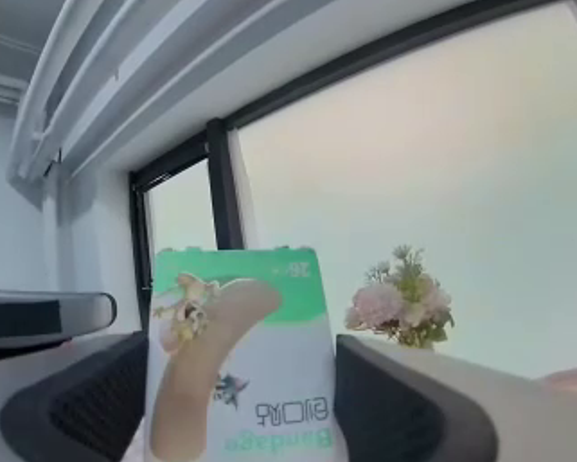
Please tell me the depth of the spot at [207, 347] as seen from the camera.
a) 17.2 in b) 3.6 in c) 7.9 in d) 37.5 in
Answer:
b) 3.6 in
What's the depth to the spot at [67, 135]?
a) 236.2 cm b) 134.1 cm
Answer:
b) 134.1 cm
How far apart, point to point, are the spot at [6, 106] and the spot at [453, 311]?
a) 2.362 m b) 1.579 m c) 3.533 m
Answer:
c) 3.533 m
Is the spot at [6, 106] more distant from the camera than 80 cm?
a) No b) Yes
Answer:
b) Yes
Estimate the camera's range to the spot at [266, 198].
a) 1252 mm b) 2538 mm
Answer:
a) 1252 mm
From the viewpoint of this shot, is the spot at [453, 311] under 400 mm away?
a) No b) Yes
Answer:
a) No
